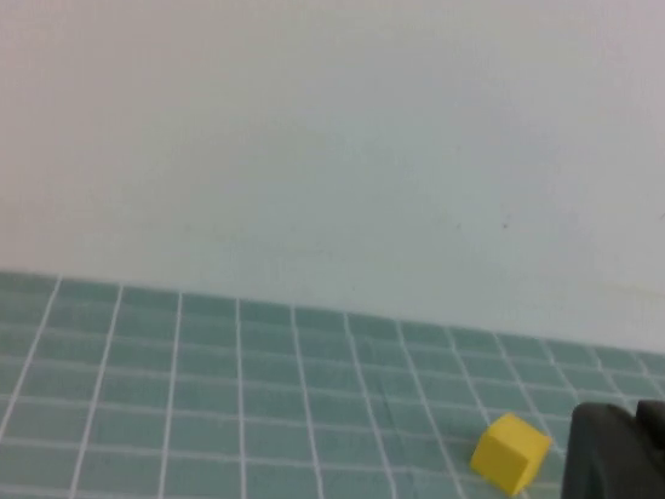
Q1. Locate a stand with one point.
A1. stand not found

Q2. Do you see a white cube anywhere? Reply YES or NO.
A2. NO

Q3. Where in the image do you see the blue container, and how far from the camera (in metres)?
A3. no blue container visible

